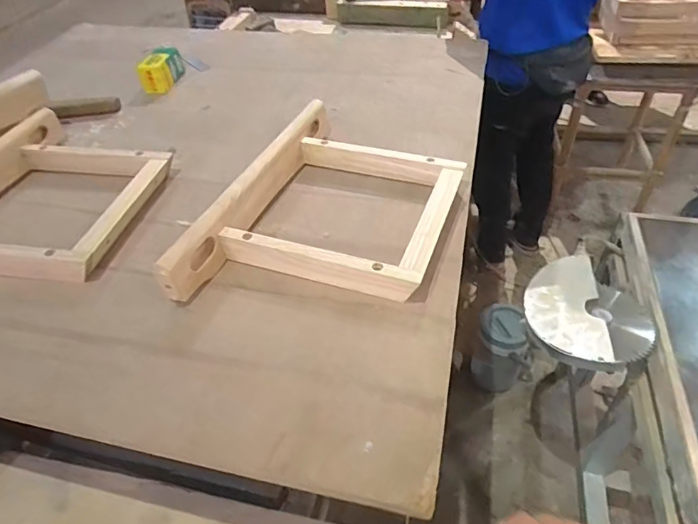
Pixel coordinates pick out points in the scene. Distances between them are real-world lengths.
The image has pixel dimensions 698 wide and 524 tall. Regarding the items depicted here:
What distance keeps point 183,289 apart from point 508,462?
50.04 inches

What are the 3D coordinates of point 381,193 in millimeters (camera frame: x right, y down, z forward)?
(60, -129, 934)

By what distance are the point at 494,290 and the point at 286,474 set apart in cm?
177.2

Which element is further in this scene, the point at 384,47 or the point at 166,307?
the point at 384,47

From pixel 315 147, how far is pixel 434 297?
400 mm

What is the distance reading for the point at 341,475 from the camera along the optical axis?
0.493 m

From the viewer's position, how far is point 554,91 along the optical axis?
1485mm

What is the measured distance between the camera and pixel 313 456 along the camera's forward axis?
0.508m

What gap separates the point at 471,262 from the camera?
7.026 feet

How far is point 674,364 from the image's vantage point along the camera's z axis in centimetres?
91.2

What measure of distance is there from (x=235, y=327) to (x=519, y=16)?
1.265 metres

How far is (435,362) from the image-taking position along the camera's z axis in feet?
1.961

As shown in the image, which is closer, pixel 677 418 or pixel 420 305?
pixel 420 305

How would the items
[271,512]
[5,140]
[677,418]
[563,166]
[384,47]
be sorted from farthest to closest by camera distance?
[563,166] > [384,47] > [5,140] > [677,418] > [271,512]

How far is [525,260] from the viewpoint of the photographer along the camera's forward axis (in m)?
2.233

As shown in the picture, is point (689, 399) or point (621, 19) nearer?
point (689, 399)

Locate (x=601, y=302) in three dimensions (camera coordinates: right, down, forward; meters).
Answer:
(0.533, 0.086, 1.055)

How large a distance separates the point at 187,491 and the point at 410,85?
939mm

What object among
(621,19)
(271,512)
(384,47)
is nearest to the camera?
(271,512)

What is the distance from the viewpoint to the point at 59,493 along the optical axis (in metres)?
0.753

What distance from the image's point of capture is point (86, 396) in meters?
0.587

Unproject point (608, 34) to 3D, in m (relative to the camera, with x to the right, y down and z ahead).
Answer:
(0.987, -0.864, 1.879)

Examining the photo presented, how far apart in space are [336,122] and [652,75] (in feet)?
4.918
